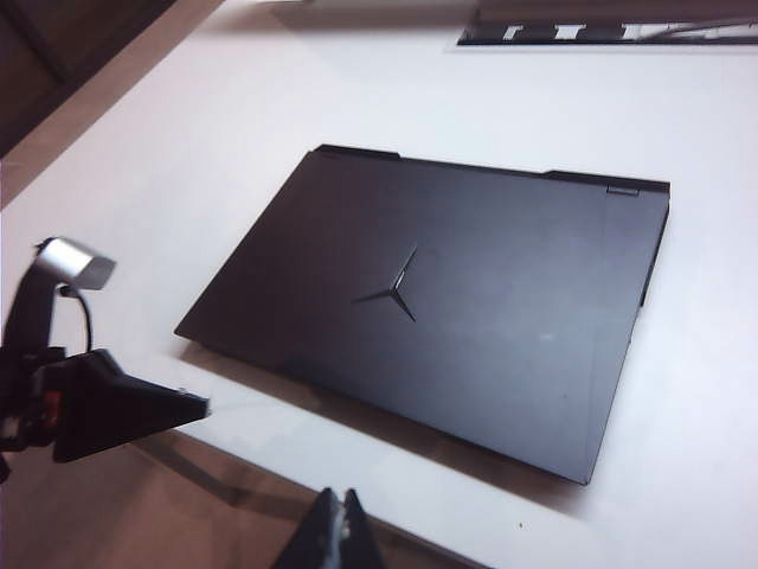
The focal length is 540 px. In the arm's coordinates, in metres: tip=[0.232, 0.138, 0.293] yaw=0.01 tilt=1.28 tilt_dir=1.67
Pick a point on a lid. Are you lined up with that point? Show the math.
Lid: at (439, 298)
Going straight down, the gripper lands: below the image
Error right in the image ≈ -0.023 m
Error up in the image ≈ 0.237 m
Image right, in the arm's axes = (cos(yaw), sin(yaw)) = (cos(0.01), sin(0.01)) = (1.000, 0.010)
Image up, in the arm's axes = (-sin(yaw), cos(yaw)) = (-0.010, 1.000)
Move = error right × image right + error up × image up = -0.023 × (1.000, 0.010) + 0.237 × (-0.010, 1.000) = (-0.025, 0.237) m
Goal = tip + move = (0.232, 0.138) + (-0.025, 0.237) = (0.207, 0.375) m
Length of the move = √((-0.025)² + 0.237²) = 0.238 m
Lined up (within 0.02 m)? 0.238 ≥ 0.02, so no
